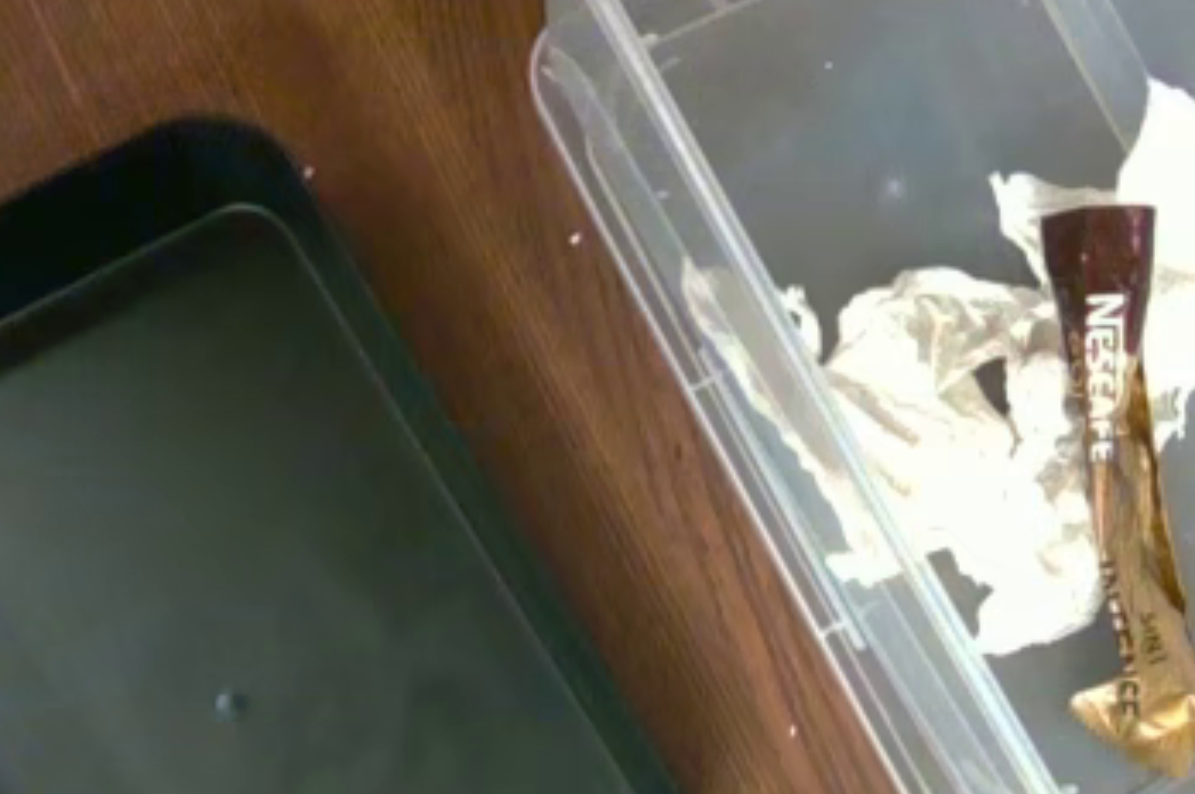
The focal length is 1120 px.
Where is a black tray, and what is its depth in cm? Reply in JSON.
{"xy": [90, 607], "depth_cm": 30.9}
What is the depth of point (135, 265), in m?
0.317
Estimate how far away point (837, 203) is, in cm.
35.4
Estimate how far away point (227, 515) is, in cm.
31.7
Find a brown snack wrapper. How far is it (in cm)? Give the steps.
Position in the image: (1148, 713)
Endpoints: (1109, 206), (1145, 766)
Size in pixels = √((1145 − 1109)² + (766 − 206)²) = 561 px
Actual size ≈ 17.1 cm
Distance from the camera = focal length × actual size / size in pixels = 1120 × 17.1 / 561 = 34.1 cm
